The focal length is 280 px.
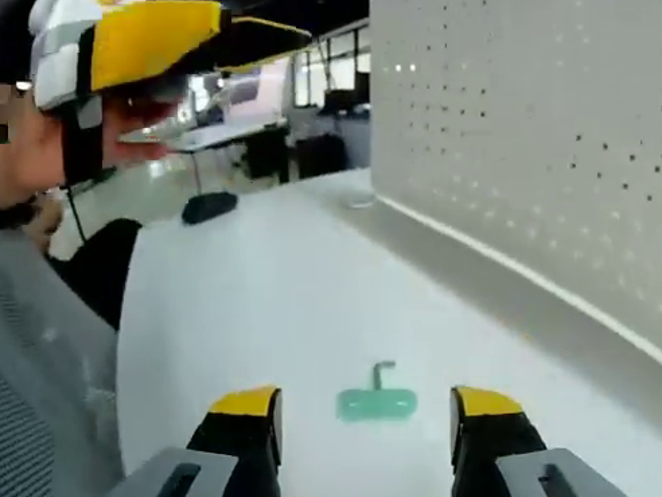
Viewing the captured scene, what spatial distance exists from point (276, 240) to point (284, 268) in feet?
0.22

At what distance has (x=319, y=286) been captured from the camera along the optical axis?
0.26 metres

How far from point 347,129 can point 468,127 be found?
7.292 feet

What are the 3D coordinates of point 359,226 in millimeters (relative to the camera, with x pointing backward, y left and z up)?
(-362, -37, 28)

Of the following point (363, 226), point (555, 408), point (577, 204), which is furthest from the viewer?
point (363, 226)

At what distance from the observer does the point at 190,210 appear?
0.41m

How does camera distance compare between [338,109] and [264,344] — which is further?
[338,109]

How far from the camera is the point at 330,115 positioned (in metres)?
2.52

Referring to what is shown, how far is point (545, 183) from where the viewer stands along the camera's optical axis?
7.76 inches

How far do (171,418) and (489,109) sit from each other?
14.54 inches

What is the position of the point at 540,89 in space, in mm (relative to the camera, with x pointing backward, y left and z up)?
(-168, -174, 141)

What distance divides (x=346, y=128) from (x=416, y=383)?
7.917ft

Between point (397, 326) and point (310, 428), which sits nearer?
point (310, 428)

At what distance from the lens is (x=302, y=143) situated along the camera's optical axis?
99.94 inches

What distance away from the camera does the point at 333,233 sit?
35.0 centimetres

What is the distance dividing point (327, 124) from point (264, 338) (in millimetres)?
2592

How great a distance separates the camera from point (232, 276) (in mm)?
284

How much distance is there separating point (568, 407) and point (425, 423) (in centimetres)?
10.2

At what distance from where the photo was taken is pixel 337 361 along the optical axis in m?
0.18

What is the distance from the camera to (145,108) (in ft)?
0.42

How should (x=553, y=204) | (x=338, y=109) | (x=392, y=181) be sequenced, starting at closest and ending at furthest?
1. (x=553, y=204)
2. (x=392, y=181)
3. (x=338, y=109)

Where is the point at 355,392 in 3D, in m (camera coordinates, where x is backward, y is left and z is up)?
(-0.153, -0.013, -0.085)
